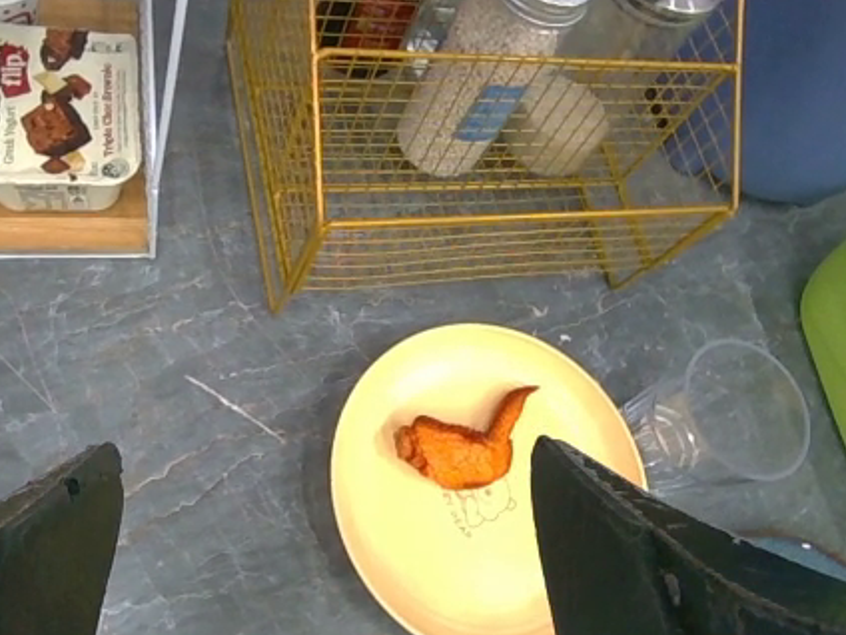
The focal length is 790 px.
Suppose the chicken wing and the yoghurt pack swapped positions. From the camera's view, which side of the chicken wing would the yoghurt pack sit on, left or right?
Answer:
right
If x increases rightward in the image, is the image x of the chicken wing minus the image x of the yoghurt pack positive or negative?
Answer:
positive
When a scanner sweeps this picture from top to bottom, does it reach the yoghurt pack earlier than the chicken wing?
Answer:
yes
